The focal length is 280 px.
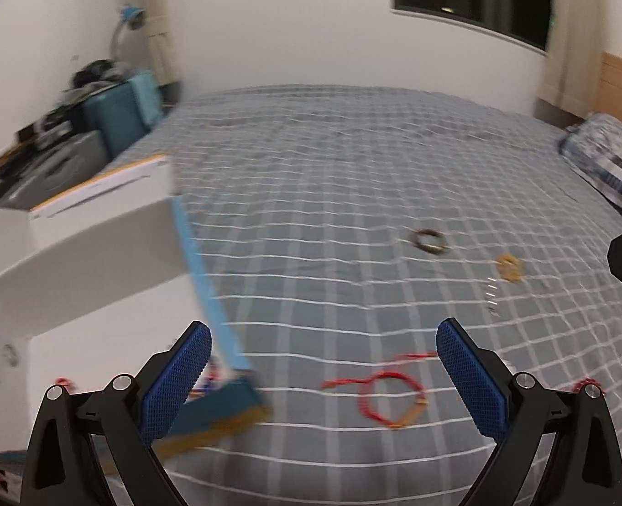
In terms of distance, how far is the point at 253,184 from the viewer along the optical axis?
1.825 feet

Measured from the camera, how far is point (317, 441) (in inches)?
8.15

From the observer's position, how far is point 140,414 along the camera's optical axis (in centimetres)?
5.8

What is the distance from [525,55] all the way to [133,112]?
1723 millimetres

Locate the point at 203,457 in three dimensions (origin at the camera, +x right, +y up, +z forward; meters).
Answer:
(-0.099, -0.185, 0.191)

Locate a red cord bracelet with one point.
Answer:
(391,398)

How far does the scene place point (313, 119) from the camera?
2.823 ft

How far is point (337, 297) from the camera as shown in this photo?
331 millimetres

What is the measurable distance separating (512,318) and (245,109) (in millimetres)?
1013

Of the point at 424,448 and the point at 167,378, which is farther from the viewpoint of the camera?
the point at 424,448

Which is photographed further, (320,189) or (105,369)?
(320,189)

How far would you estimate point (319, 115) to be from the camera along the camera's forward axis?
2.864ft

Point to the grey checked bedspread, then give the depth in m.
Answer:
(371,204), 0.486 m

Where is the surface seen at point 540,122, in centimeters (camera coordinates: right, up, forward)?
(107.6, 61.8, 88.5)

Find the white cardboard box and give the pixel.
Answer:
(97,268)

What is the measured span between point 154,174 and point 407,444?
57.2 cm

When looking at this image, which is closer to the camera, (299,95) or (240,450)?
(240,450)

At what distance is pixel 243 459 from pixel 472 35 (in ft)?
4.79

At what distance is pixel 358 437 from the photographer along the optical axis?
20.9 cm

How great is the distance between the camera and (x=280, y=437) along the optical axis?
209 mm
